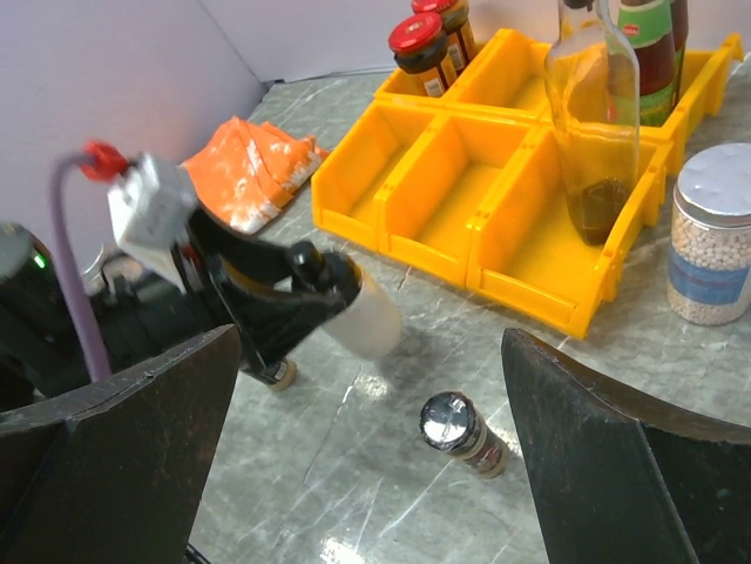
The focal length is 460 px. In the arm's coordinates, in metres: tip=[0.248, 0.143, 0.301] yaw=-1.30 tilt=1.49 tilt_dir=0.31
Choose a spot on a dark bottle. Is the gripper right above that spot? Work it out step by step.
Dark bottle: pixel (645, 22)
Spot straight below the gripper: (539, 494)
Offset right in the image ≈ 0.170 m
Offset up in the image ≈ 0.309 m
Image right, in the arm's axes = (cos(yaw), sin(yaw)) = (cos(-1.30), sin(-1.30)) = (0.267, -0.964)
Image up, in the arm's axes = (-sin(yaw), cos(yaw)) = (0.964, 0.267)
Move = offset right × image right + offset up × image up = 0.170 × (0.267, -0.964) + 0.309 × (0.964, 0.267) = (0.343, -0.081) m
Target = tip + move = (0.248, 0.143) + (0.343, -0.081) = (0.591, 0.062) m
Distance to move = √(0.343² + (-0.081)²) = 0.352 m
Lined up (within 0.02 m)? 0.352 ≥ 0.02, so no
